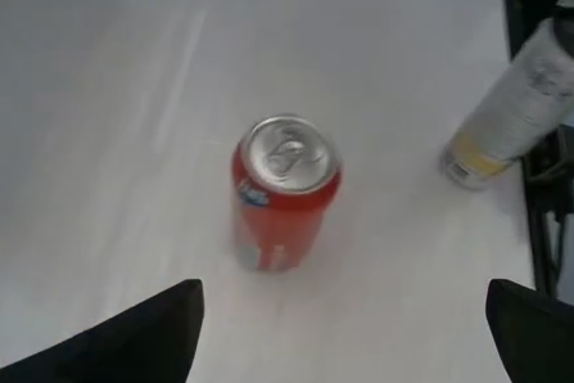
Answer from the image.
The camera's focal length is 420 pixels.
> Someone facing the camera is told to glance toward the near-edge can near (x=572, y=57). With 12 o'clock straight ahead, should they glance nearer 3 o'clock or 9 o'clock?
9 o'clock
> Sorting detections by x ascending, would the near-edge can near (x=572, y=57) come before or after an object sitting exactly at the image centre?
after
